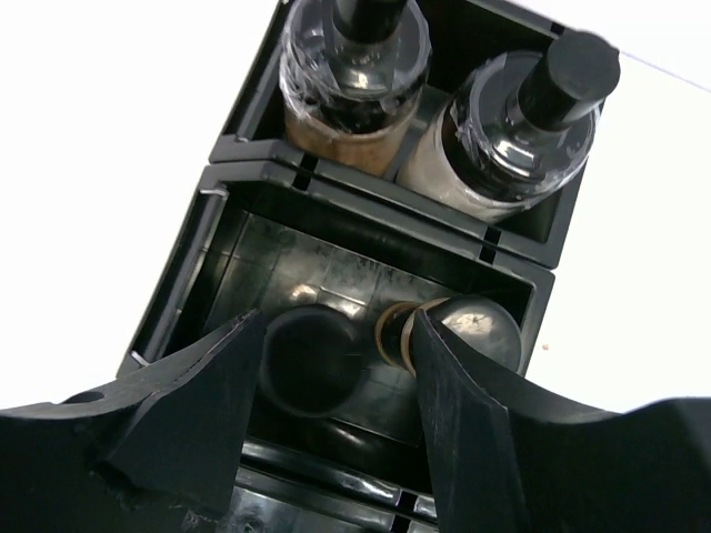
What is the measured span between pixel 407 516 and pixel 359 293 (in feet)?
0.407

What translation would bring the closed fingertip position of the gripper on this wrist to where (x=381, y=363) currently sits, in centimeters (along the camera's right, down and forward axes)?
(2.2, 3.8, 11.3)

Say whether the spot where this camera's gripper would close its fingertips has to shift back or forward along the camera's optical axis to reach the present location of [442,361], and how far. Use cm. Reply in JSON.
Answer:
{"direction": "back", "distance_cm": 4.8}

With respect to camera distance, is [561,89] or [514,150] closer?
[561,89]

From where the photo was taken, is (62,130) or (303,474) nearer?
(303,474)

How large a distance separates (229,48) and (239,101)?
6.4 cm

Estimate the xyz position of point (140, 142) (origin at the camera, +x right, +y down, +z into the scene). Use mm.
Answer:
(-129, -78, 259)

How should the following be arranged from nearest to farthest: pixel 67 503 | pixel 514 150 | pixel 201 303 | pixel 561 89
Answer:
pixel 67 503, pixel 561 89, pixel 514 150, pixel 201 303

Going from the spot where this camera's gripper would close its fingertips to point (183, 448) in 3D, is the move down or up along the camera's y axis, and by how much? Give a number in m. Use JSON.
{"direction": "down", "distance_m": 0.017}

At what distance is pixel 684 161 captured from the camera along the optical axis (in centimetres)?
30.7

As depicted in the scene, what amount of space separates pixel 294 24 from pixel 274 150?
0.165 ft

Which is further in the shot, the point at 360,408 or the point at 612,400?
the point at 612,400

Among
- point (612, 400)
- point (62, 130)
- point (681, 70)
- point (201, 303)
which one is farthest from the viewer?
point (681, 70)

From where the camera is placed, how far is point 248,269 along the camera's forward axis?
0.844 ft

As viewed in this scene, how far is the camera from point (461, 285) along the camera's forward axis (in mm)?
250

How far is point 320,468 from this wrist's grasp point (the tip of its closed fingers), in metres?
0.071

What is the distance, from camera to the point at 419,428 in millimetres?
261

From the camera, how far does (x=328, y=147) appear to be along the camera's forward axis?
193 mm

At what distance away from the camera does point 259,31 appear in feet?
0.904

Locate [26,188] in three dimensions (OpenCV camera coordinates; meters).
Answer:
(-0.190, -0.049, 0.248)

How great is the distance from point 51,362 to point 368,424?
0.599 ft

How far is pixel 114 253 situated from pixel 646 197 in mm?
348

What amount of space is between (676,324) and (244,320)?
11.76 inches

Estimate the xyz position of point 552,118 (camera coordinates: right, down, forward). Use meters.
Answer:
(0.069, -0.054, 0.151)

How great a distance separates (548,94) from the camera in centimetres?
14.4

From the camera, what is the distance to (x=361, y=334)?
0.261m

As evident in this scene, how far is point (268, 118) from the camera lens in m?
0.229
